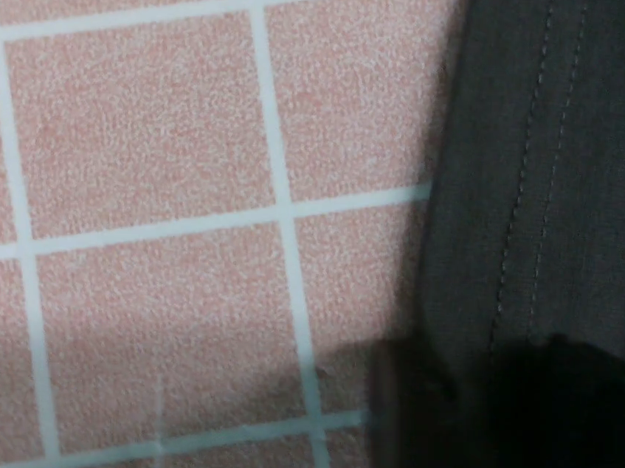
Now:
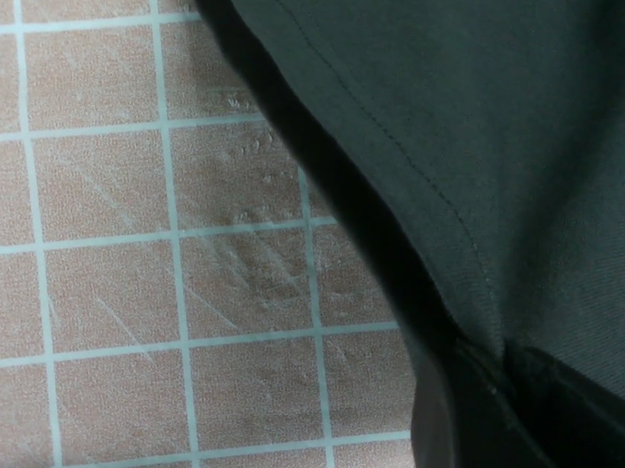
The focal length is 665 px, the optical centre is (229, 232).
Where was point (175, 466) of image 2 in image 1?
out of view
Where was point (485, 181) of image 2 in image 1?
out of view
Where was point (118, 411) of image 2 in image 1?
out of view
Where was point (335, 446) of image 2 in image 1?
out of view
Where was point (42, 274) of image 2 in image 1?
out of view
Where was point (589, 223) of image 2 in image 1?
out of view
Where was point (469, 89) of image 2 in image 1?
out of view
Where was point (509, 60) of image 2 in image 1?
out of view
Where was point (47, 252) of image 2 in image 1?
out of view
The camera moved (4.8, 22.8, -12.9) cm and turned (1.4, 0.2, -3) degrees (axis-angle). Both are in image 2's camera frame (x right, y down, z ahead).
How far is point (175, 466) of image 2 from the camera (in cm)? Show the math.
In image 1: out of view, so can't triangulate
Estimated depth ≈ 23.9 cm
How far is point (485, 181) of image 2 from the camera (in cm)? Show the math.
In image 1: out of view, so can't triangulate
Estimated depth ≈ 22.9 cm
